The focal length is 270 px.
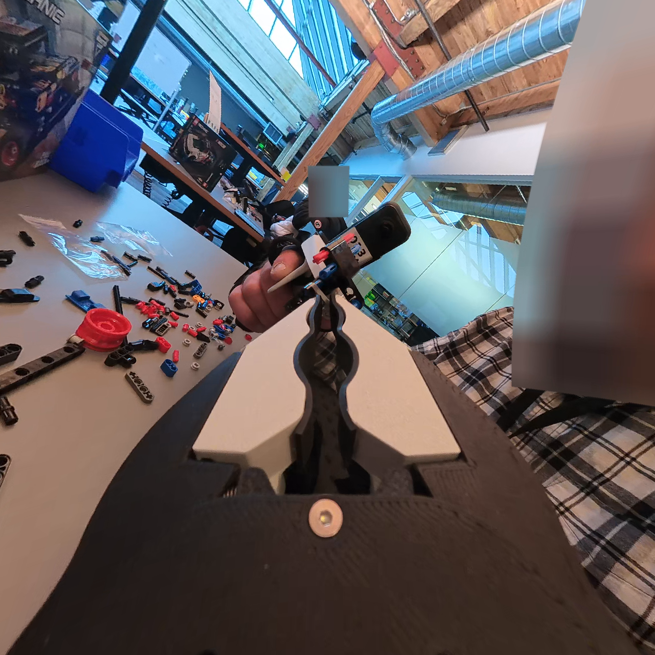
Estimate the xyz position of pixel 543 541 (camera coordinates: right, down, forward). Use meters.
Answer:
(0.039, 0.039, 0.049)

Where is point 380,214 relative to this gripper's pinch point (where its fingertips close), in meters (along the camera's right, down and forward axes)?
(0.054, -0.100, 0.129)

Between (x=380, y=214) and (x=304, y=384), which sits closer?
(x=304, y=384)

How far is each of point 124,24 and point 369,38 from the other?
3108 mm

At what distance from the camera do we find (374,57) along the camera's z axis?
11.041ft

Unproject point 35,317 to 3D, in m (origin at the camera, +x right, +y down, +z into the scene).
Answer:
(-0.214, -0.007, 0.201)

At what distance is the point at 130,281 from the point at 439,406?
0.357m

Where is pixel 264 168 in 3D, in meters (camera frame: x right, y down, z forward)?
(-0.561, -1.418, 2.449)

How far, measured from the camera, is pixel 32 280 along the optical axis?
0.716ft

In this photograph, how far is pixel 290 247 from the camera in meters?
0.233

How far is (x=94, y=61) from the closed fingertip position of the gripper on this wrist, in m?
0.425

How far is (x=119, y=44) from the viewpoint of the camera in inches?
144.00

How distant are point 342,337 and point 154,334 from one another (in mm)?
248

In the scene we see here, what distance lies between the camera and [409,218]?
4.390 metres

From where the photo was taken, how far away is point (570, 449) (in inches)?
10.20

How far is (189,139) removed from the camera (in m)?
1.551

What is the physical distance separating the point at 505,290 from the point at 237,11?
6.367m

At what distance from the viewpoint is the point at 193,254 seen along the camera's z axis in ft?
1.666

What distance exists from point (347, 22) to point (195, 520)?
4.870m

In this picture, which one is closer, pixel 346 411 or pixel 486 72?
pixel 346 411

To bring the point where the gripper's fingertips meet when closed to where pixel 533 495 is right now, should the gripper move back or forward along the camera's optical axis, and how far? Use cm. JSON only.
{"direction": "back", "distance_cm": 9.6}

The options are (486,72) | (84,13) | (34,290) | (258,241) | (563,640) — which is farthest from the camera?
(486,72)

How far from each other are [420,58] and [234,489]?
496.5 centimetres

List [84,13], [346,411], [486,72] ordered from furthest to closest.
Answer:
[486,72], [84,13], [346,411]

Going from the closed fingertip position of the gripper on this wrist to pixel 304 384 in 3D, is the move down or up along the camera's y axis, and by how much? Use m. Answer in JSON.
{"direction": "down", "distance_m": 0.032}

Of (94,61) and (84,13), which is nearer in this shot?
(84,13)

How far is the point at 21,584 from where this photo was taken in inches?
4.33
